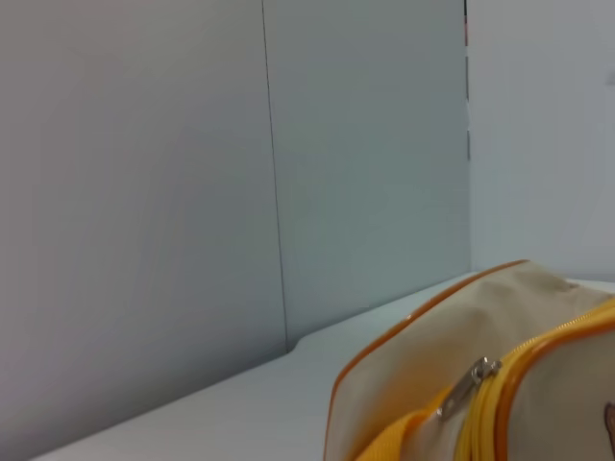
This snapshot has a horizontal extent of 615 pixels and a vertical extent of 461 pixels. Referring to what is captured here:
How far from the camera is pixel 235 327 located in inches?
23.61

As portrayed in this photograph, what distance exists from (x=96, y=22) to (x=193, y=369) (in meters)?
0.32

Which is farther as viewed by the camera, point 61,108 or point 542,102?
point 542,102

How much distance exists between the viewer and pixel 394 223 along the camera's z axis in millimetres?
777

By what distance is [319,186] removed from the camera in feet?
2.21

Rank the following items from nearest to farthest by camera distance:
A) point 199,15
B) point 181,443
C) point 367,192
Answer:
1. point 181,443
2. point 199,15
3. point 367,192

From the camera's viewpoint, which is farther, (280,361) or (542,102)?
(542,102)

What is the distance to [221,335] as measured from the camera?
587mm

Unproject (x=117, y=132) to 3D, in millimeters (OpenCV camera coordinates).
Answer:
(-155, -85, 497)

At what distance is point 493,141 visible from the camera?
86.8 cm

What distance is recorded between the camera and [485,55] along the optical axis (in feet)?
2.79

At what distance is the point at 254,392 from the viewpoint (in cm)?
54.1

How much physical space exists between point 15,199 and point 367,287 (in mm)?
435

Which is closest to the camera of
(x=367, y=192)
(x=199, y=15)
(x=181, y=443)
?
(x=181, y=443)

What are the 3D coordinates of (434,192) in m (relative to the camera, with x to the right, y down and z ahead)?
(0.191, -0.058, 0.838)

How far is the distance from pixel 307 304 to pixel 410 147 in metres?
0.27

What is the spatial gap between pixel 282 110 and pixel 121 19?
7.53 inches

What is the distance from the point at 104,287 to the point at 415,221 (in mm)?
456

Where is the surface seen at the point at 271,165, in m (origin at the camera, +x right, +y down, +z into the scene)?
(-0.032, -0.072, 0.621)

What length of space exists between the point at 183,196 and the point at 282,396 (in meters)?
0.20

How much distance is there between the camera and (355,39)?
0.70 meters

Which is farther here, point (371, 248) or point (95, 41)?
point (371, 248)

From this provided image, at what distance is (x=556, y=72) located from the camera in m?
0.80
